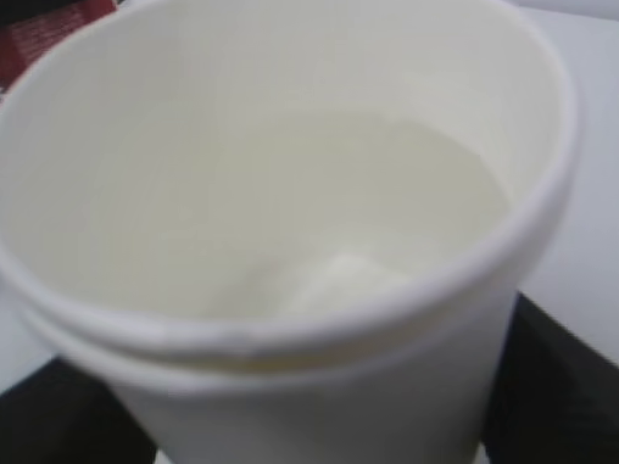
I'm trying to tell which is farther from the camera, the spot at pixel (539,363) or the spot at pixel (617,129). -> spot at pixel (617,129)
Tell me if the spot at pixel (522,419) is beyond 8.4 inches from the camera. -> no
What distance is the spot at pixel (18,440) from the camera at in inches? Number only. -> 2.8
